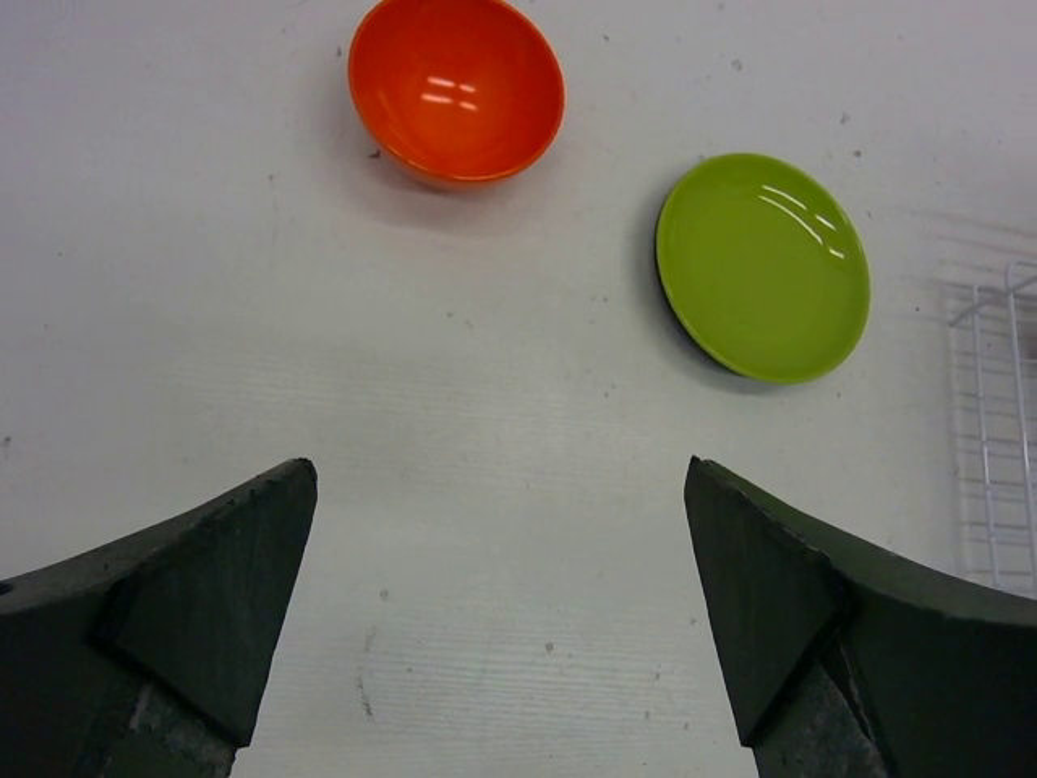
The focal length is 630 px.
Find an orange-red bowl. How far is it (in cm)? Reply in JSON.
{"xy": [456, 80], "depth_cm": 35.4}
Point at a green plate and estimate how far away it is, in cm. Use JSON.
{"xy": [762, 260], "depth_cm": 40.5}
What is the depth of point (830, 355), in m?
0.393
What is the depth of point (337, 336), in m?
0.339
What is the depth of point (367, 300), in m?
0.347
